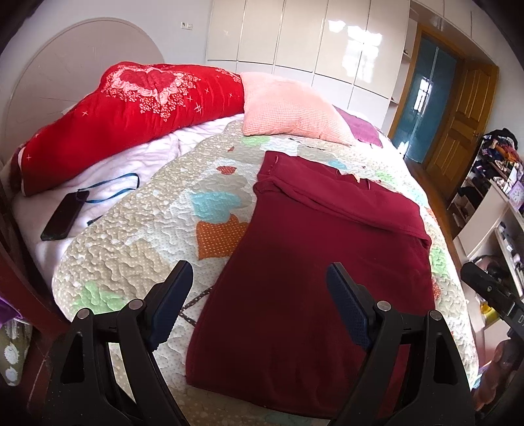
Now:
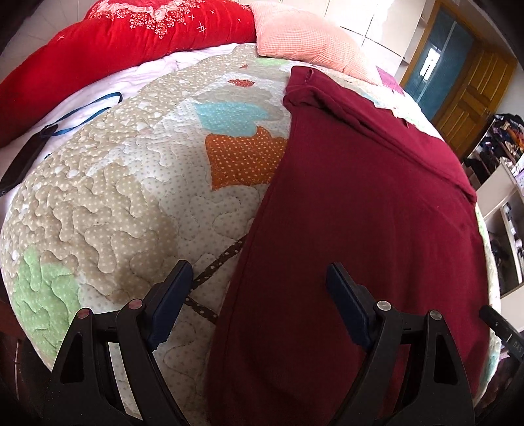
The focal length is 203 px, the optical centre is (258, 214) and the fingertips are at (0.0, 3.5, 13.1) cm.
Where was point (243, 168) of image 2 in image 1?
[217, 246]
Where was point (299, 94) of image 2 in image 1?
[263, 184]
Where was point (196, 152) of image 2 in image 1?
[190, 236]
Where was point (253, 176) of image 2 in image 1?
[222, 252]
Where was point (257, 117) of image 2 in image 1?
[232, 205]
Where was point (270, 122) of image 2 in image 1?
[240, 209]
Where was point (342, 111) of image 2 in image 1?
[296, 194]
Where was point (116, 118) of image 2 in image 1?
[138, 201]
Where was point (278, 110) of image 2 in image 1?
[249, 196]
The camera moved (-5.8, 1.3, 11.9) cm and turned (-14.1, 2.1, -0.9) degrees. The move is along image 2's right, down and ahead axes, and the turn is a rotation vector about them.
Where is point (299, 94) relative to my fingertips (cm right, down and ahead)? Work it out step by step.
Same point in image 1: (263, 184)
Lens distortion: too large to triangulate
Depth ≈ 22.8 cm
Right of the camera ≈ 5.3 cm
Down from the camera ≈ -15.8 cm
From the fingertips = (right, down, depth) − fingertips = (5.3, -15.8, 22.8) − (0.0, 3.5, 13.1) = (5.3, -19.3, 9.7) cm
Between the fingers? no
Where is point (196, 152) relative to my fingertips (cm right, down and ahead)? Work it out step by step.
Same point in image 1: (190, 236)
Lens distortion: too large to triangulate
Depth ≈ 16.5 cm
Right of the camera ≈ -5.4 cm
Down from the camera ≈ -5.4 cm
From the fingertips = (right, down, depth) − fingertips = (-5.4, -5.4, 16.5) − (0.0, 3.5, 13.1) = (-5.4, -8.9, 3.4) cm
Between the fingers? no
